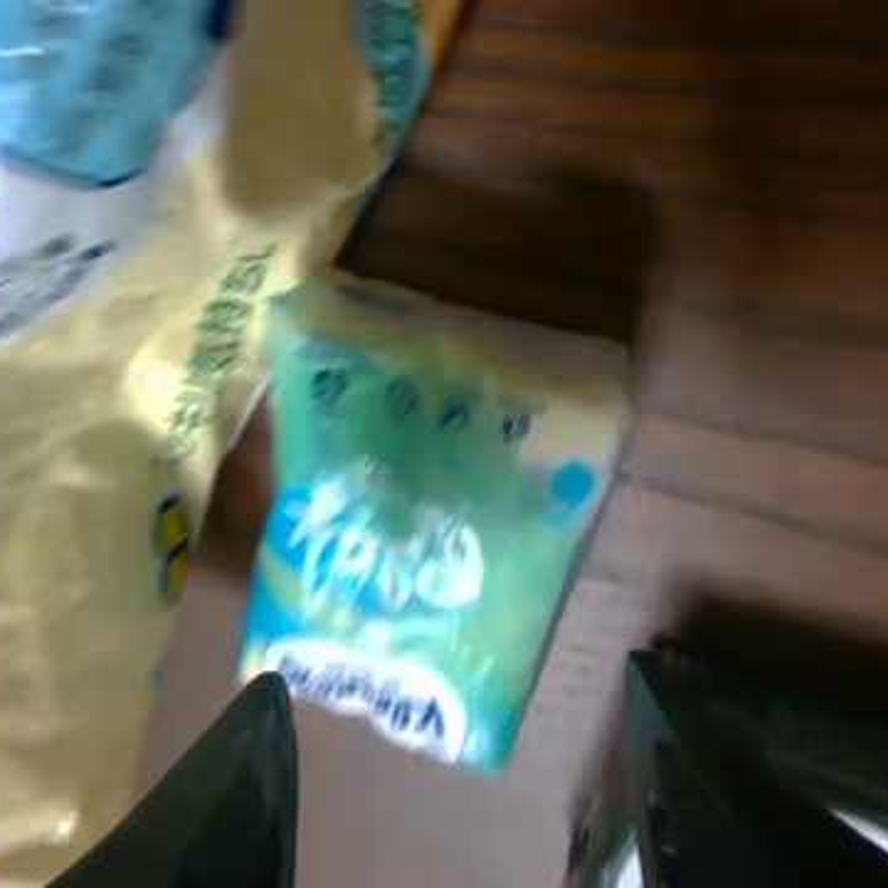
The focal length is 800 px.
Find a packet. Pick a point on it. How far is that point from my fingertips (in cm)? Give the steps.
Where the fingertips would meet: pixel (434, 734), depth: about 9.5 cm
Packet: pixel (447, 405), depth: about 10.5 cm
Ahead = object depth - fingertip depth = 10.5 - 9.5 = 1.0 cm
Right of the fingertips: about 0.2 cm
Down from the fingertips: about -3.9 cm
Total distance = sqrt(ahead^2 + right^2 + down^2) = sqrt(1.0^2 + 0.2^2 + (-3.9)^2) = 4.0 cm
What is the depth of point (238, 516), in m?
0.161
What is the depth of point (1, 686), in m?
0.114
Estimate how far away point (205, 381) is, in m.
0.127
